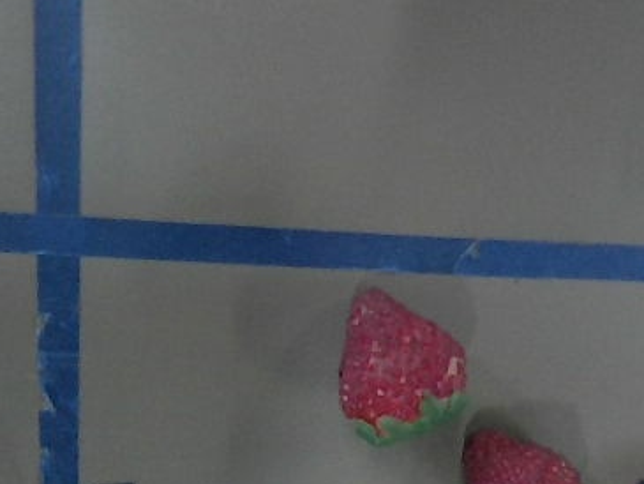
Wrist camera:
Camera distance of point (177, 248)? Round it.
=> 20 cm
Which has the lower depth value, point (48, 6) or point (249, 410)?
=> Point (48, 6)
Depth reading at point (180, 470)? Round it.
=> 21 cm
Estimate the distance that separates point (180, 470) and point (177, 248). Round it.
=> 6 cm
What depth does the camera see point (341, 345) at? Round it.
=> 21 cm
